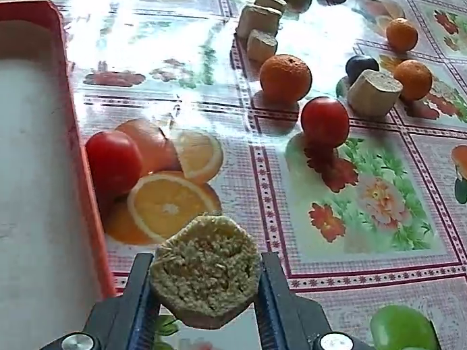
**Question:** Using the rough beige chunk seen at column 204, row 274 as the origin, is the red tomato seen at column 324, row 119 up or down along the image's vertical axis?
**Answer:** Up.

**Question:** Can you confirm whether the rough beige chunk is wider than 4 centimeters? (Y/N)
**Answer:** N.

**Question:** When the rough beige chunk is moved over to the red tomato seen at column 324, row 119, does it end up farther from the camera or closer to it?
**Answer:** Farther.

**Question:** In this image, would the red tomato seen at column 324, row 119 be right or left of the rough beige chunk?
**Answer:** Right.

